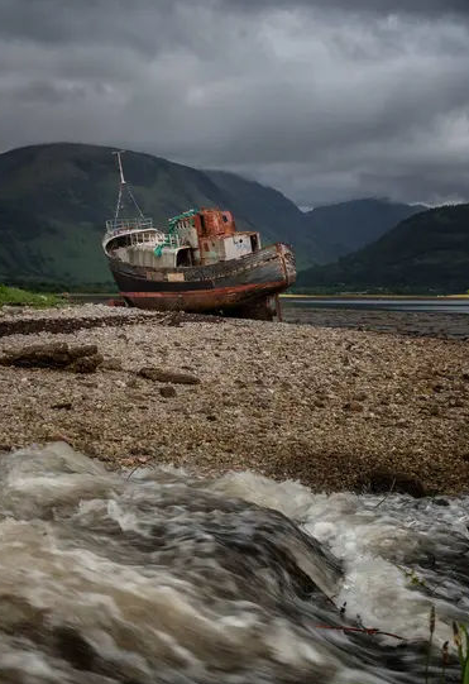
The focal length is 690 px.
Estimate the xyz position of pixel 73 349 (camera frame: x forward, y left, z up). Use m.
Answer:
(14.83, 3.42, -0.16)

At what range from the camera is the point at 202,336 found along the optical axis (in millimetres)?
22124

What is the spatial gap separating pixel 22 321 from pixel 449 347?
14424mm

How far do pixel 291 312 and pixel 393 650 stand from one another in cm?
6333

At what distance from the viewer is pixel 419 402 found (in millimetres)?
13662

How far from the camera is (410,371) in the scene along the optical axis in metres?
16.7

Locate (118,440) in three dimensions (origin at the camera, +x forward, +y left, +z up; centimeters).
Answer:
(1002, 168, -142)

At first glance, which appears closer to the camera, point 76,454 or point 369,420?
point 76,454

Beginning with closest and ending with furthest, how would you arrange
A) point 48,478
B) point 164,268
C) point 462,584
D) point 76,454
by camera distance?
point 462,584, point 48,478, point 76,454, point 164,268

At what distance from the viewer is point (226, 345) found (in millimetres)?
20160

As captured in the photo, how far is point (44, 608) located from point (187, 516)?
8.43 feet

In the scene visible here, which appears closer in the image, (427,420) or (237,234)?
(427,420)

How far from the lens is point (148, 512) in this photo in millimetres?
6364

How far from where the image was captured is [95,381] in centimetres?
1365

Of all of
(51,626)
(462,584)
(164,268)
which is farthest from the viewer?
(164,268)

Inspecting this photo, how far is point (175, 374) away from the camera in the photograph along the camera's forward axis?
14.3 m

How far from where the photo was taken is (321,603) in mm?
5021

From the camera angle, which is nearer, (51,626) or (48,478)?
(51,626)

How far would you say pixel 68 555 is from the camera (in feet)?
15.0

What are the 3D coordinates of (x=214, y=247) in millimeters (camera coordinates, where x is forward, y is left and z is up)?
(45351, 1319, 6190)

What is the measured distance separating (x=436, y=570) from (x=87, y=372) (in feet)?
31.9

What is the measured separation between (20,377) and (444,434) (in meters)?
7.98

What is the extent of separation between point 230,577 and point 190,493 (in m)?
2.50
